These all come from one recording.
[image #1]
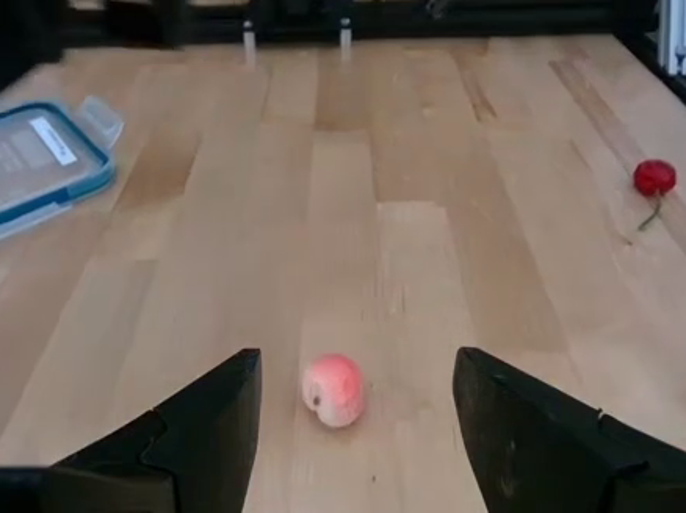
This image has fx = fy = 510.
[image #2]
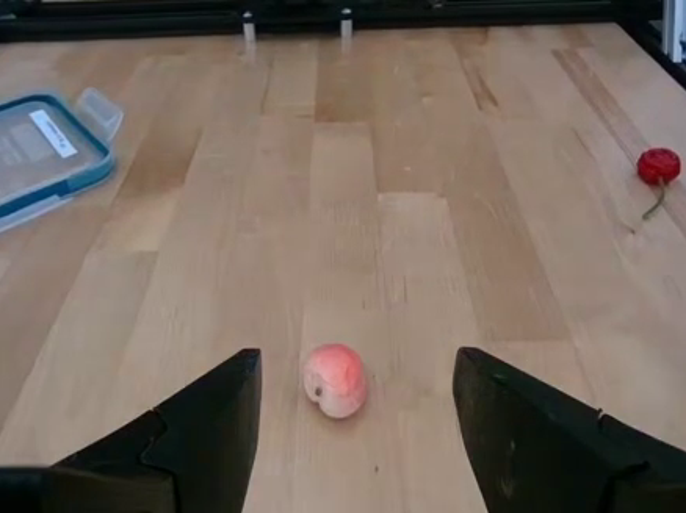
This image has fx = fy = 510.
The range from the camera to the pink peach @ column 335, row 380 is 8.8 inches.
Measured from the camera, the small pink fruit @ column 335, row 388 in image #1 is 8.9 inches away.
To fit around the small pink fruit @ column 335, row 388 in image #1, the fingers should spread 1.1 inches.
